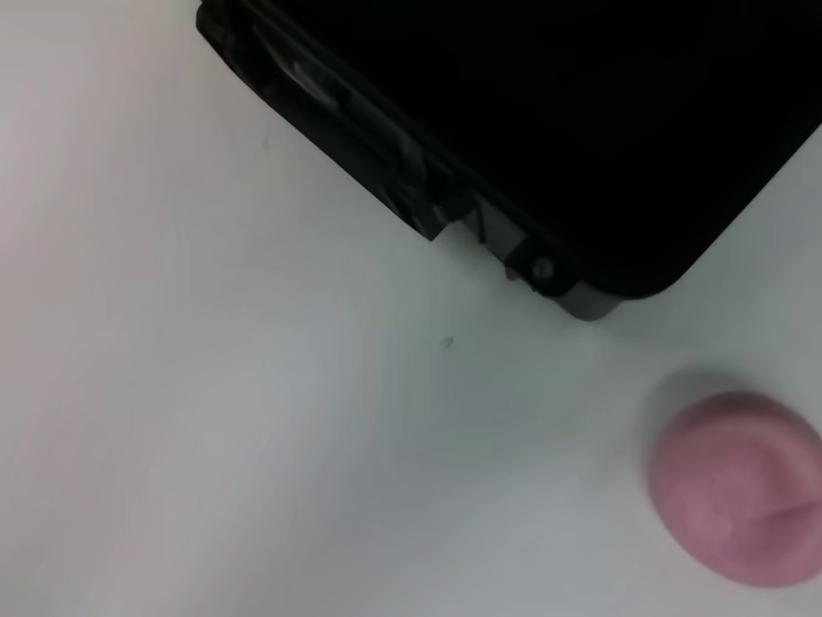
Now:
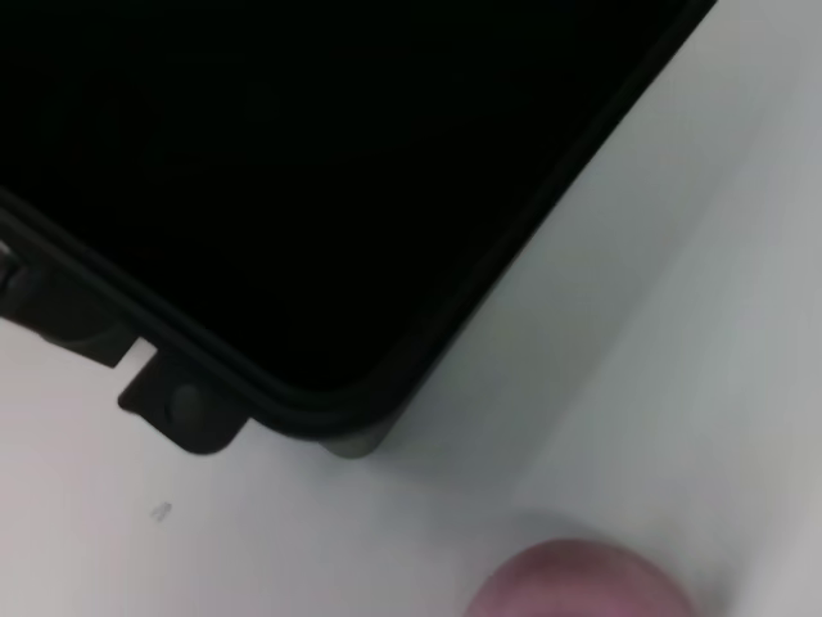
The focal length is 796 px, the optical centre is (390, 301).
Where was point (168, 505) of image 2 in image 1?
[451, 339]
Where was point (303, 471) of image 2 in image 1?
[546, 327]
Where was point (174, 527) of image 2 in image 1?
[455, 354]
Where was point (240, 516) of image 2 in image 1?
[500, 352]
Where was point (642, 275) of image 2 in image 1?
[816, 210]
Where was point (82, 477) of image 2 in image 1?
[396, 314]
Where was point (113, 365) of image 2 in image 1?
[428, 240]
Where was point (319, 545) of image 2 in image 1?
[553, 378]
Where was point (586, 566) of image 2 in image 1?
[752, 407]
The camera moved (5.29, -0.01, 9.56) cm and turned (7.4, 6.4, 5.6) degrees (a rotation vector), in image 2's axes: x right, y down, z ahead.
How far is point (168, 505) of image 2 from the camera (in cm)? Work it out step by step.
In image 1: (451, 339)
Lens distortion: small
Without the rotation = (451, 339) rotated by (-7.4, -6.4, -5.6) degrees = (371, 441)
Parallax in x = 371 - 168 = 203 px
Pixels from centre = 371 - 390 = -19 px
Depth = (focal length × move right - pixels from centre × move ahead) / parallax = (796 × 5.29 - (-19) × 9.56) / 203 = (4210.84 - (-181.64)) / 203 = 4392.48 / 203 = 21.6 cm
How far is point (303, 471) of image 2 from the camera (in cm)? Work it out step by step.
In image 1: (546, 327)
Lens distortion: small
Without the rotation = (546, 327) rotated by (-7.4, -6.4, -5.6) degrees = (463, 419)
Parallax in x = 463 - 303 = 160 px
Pixels from centre = 463 - 390 = 73 px
Depth = (focal length × move right - pixels from centre × move ahead) / parallax = (796 × 5.29 - 73 × 9.56) / 160 = (4210.84 - 697.88) / 160 = 3512.96 / 160 = 22.0 cm
